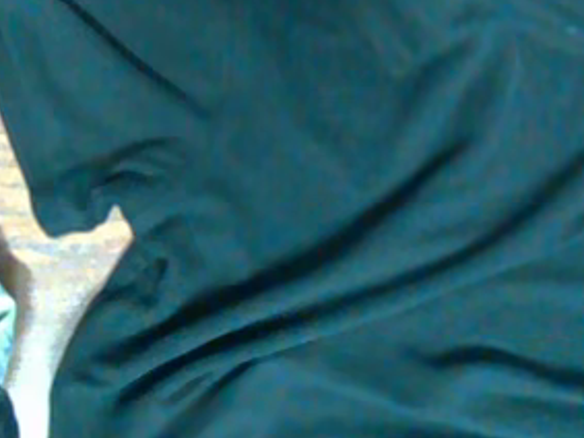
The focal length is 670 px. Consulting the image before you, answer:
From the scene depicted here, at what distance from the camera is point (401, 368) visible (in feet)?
1.254

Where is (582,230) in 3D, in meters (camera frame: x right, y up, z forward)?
(0.183, -0.007, 0.413)

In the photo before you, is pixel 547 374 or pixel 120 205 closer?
pixel 120 205

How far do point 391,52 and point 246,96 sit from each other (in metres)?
0.093

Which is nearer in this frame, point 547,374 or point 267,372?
point 267,372

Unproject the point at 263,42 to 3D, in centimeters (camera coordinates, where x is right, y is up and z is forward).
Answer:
(-1.7, 10.4, 38.9)

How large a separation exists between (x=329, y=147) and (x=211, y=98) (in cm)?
7.3

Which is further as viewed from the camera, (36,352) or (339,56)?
(339,56)

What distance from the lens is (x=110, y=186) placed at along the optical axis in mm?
367

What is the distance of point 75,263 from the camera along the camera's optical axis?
0.365 metres

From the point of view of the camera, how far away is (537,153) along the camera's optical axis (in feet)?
1.357

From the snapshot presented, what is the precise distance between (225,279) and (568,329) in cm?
21.0

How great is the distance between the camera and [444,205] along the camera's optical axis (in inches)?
15.67

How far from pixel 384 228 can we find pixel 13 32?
23.4cm

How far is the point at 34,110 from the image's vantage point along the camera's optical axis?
365 mm

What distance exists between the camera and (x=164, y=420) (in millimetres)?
358

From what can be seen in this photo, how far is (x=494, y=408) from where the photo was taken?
38.6 centimetres

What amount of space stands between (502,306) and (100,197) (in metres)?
0.241

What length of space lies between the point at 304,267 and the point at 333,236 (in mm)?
25

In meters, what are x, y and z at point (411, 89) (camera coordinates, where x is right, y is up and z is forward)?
(0.073, 0.079, 0.403)

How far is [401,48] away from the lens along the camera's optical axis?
1.324 feet
